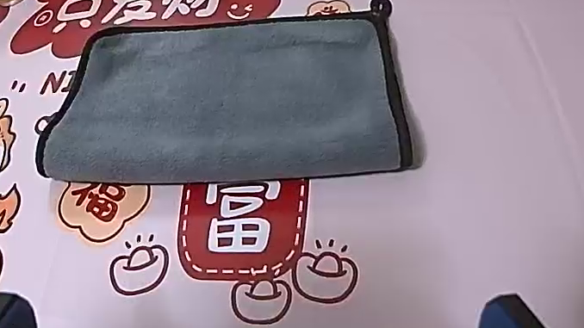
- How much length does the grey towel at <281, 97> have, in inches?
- Approximately 11.9 in
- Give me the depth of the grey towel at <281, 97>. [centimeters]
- Approximately 43.3 cm
